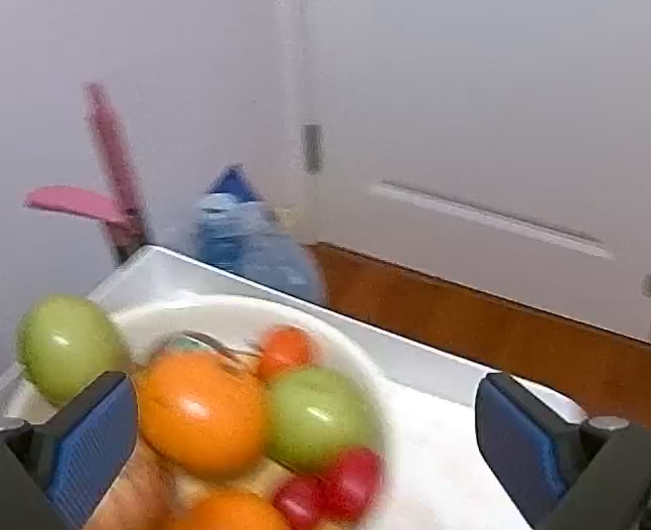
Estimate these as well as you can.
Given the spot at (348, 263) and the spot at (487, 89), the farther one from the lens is the spot at (348, 263).
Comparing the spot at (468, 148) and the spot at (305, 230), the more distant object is the spot at (305, 230).
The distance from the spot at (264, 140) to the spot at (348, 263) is 0.3 m.
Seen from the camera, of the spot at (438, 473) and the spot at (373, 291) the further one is the spot at (373, 291).
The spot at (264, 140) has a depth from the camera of 1.5 m.
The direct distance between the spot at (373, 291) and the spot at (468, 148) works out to 0.4 m.
